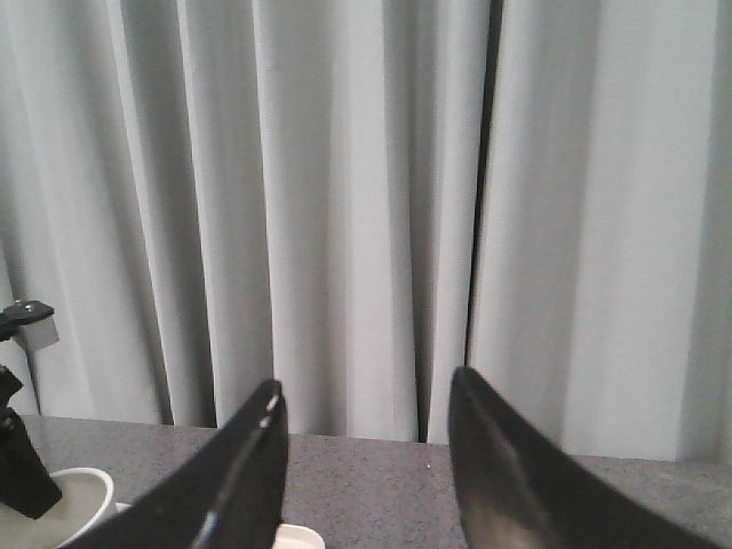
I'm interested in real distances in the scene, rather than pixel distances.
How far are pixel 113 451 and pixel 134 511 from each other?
724 millimetres

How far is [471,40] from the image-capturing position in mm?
596

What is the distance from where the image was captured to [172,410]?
0.779 meters

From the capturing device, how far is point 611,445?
679 millimetres

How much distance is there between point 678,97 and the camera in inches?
22.45

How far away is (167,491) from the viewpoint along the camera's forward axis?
0.241 feet

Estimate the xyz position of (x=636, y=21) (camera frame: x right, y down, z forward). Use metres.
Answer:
(0.278, -0.244, 0.576)

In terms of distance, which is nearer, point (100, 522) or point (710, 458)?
point (100, 522)

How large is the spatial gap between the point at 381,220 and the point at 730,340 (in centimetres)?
41.4

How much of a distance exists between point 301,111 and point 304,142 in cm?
3.5

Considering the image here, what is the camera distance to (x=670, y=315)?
0.615 metres

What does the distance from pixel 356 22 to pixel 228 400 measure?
50.3cm

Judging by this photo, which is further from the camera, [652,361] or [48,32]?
[48,32]

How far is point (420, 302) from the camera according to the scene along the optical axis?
69.1cm

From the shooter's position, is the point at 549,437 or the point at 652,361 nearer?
the point at 652,361

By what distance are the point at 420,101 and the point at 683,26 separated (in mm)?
268

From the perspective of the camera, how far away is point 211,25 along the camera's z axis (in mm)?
649

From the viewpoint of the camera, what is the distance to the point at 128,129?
2.253ft

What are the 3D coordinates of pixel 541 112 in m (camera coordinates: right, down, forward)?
(0.191, -0.159, 0.604)

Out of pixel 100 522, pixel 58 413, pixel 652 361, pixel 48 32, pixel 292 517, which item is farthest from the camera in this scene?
pixel 58 413

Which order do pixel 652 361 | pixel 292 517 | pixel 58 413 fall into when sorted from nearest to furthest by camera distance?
pixel 292 517, pixel 652 361, pixel 58 413

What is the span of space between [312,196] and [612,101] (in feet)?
1.147

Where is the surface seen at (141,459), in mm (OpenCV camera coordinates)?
(-265, 237, 681)
